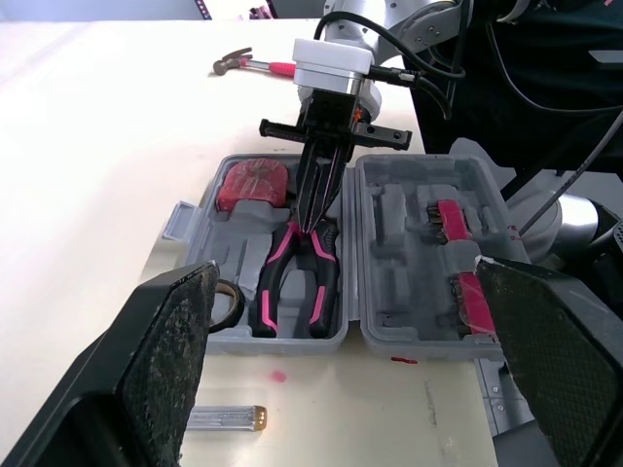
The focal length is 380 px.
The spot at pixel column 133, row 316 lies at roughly 67 mm from the camera.
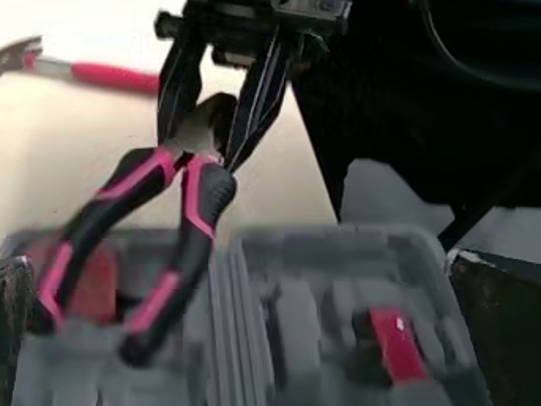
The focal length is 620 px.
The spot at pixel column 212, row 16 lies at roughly 294 mm from the camera.
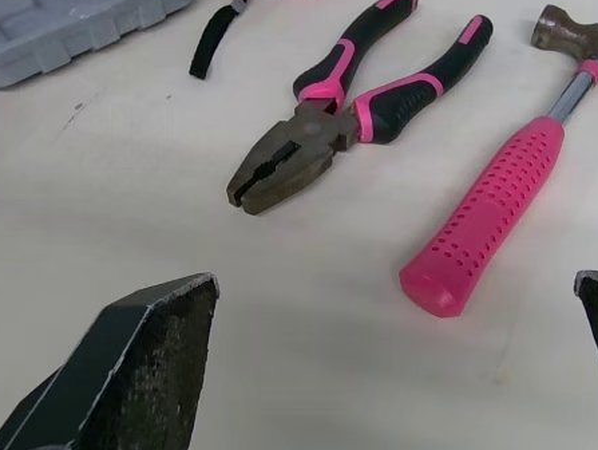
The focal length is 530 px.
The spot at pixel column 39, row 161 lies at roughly 217 mm from the camera.
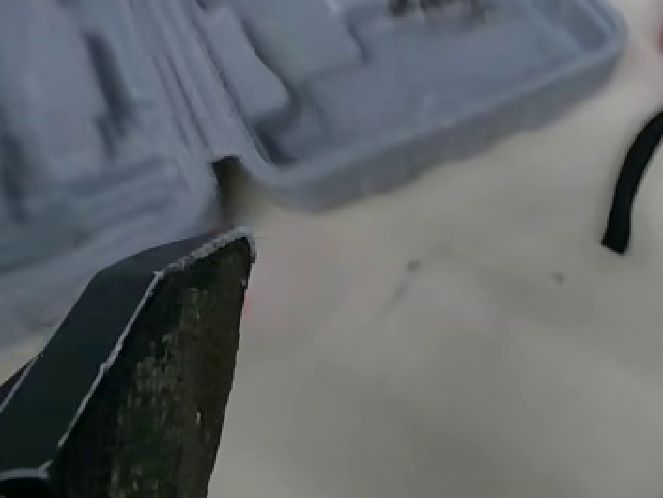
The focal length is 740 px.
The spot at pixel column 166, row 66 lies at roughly 221 mm from the camera.
